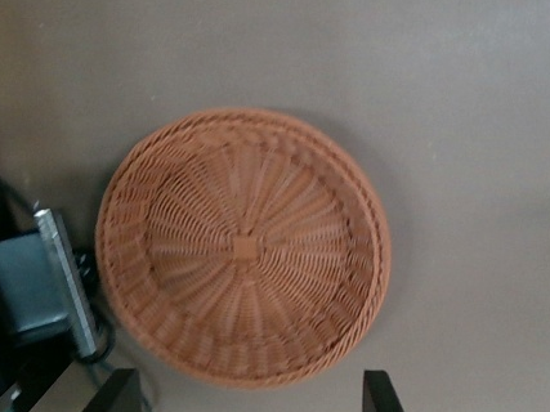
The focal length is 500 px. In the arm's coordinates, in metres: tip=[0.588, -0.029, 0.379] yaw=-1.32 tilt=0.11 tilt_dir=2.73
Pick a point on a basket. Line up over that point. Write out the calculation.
Basket: pixel (244, 247)
Spot straight below the gripper: (302, 188)
Offset right in the picture ≈ -0.062 m
Offset up in the picture ≈ -0.064 m
Picture right, in the arm's axes = (cos(yaw), sin(yaw)) = (cos(-1.32), sin(-1.32)) = (0.248, -0.969)
Picture up, in the arm's axes = (-sin(yaw), cos(yaw)) = (0.969, 0.248)
Move = offset right × picture right + offset up × picture up = -0.062 × (0.248, -0.969) + (-0.064) × (0.969, 0.248) = (-0.077, 0.044) m
Target = tip + move = (0.588, -0.029) + (-0.077, 0.044) = (0.511, 0.015) m
Distance to move = √((-0.077)² + 0.044²) = 0.089 m
Lined up before the move (within 0.02 m)? 0.089 ≥ 0.02, so no
